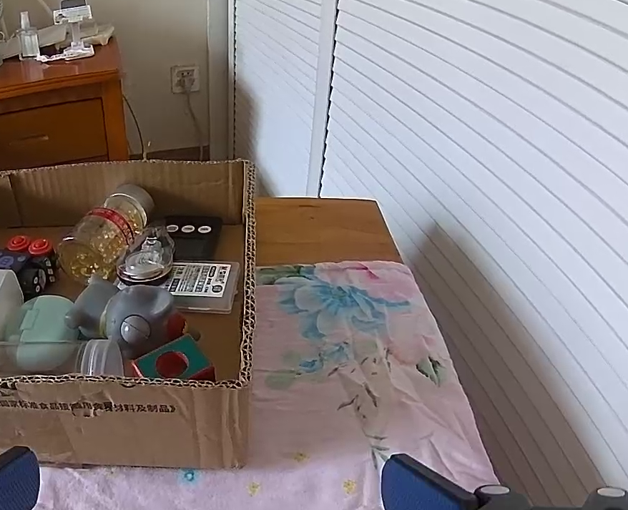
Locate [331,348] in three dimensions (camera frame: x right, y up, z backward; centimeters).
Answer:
(1.3, -6.4, -36.3)

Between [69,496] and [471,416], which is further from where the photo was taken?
[471,416]

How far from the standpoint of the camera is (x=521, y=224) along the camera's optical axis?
0.46m

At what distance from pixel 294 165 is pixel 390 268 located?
0.70 meters

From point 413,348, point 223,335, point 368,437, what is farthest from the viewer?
point 413,348

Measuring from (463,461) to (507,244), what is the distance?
24.2 cm

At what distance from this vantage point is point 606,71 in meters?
0.33

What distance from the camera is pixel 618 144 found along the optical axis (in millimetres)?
337

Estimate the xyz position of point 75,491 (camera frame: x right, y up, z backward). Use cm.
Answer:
(-13.0, -13.1, -25.4)

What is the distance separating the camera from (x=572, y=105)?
374 mm

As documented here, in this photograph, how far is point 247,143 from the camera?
145.6cm

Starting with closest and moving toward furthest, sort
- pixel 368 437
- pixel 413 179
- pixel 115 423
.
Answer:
1. pixel 115 423
2. pixel 368 437
3. pixel 413 179

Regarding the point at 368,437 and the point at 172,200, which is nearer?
the point at 368,437

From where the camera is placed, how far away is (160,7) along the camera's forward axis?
4.465 ft

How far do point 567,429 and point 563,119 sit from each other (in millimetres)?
254

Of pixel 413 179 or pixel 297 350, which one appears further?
pixel 413 179

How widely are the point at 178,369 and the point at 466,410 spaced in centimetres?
19.2

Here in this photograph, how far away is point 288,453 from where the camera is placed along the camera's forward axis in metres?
0.29

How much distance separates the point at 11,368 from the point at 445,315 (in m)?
0.46

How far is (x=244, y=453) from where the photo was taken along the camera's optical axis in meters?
0.27

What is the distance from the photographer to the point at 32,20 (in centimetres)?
119.5

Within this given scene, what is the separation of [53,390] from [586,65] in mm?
414

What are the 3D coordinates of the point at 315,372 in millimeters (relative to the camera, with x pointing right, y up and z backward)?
(1, -77, -346)
